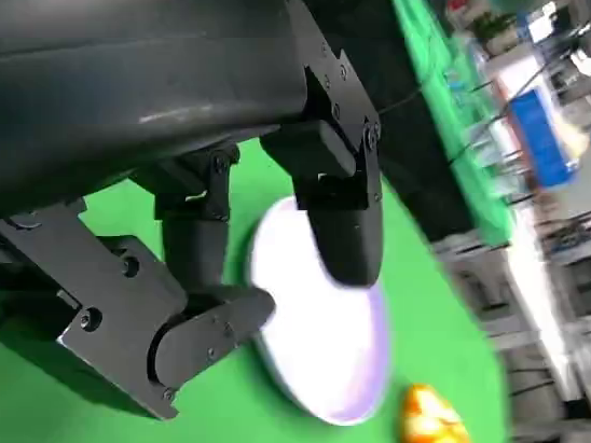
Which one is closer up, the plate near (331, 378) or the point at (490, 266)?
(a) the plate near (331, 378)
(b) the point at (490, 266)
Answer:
(a) the plate near (331, 378)
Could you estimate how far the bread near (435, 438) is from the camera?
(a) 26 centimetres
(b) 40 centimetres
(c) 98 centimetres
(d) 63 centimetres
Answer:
(b) 40 centimetres
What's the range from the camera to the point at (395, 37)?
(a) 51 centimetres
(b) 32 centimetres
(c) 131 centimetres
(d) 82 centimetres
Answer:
(d) 82 centimetres
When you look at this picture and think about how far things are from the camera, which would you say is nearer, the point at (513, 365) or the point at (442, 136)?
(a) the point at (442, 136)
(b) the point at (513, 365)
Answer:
(a) the point at (442, 136)
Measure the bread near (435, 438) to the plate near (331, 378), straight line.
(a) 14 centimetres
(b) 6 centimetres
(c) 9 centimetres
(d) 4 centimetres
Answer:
(a) 14 centimetres
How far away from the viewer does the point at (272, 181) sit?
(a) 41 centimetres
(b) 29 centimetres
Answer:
(a) 41 centimetres
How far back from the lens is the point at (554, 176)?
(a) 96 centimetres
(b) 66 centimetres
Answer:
(a) 96 centimetres
